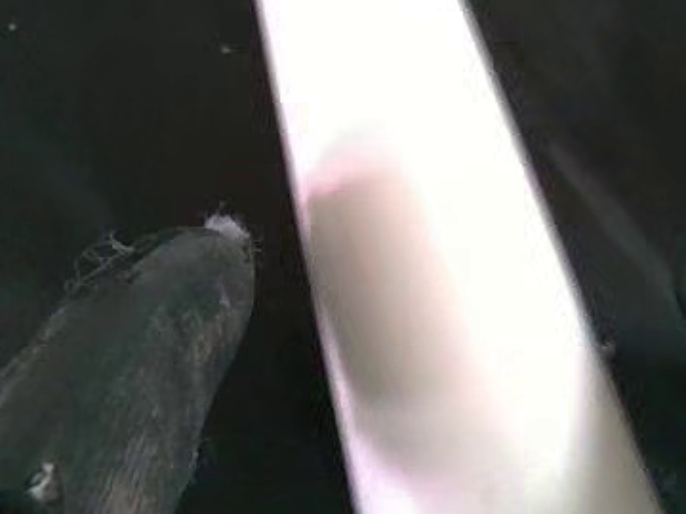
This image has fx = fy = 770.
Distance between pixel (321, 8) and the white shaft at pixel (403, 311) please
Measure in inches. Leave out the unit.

2.2

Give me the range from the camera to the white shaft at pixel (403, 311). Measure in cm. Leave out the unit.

10.7

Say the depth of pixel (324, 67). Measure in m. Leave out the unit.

0.124

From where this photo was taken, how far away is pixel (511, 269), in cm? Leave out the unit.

10.7

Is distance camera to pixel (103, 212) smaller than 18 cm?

yes

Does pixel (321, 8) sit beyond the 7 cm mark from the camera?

yes

